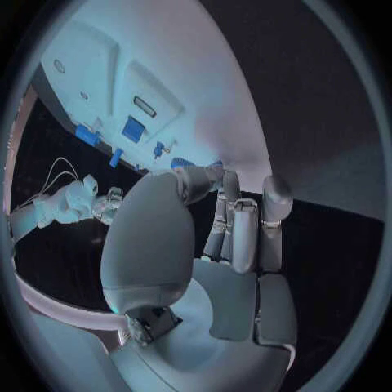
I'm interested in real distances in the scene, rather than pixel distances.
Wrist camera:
The Euclidean distance from the spot at pixel column 285, row 121 to the spot at pixel column 264, row 145 measures 31 millimetres.
The spot at pixel column 204, row 122 lies at roughly 95 millimetres from the camera.
Seen from the camera, the spot at pixel column 133, row 124 lies at a depth of 106 millimetres.
Of the spot at pixel column 105, row 140 and the spot at pixel column 285, row 121, the shallower in depth is the spot at pixel column 285, row 121.
The spot at pixel column 264, row 145 has a depth from the camera of 91 millimetres.
